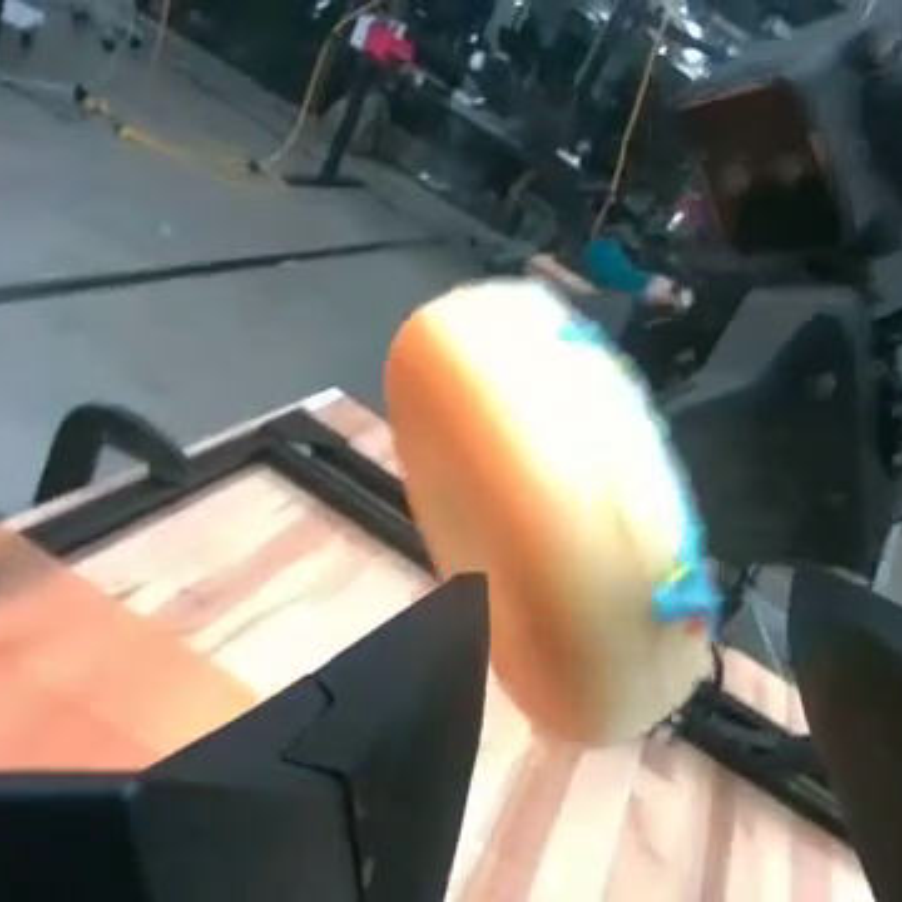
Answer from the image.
To point right at the donut at (x=532, y=524), I need to shift seventeen millimetres left and one millimetre up.
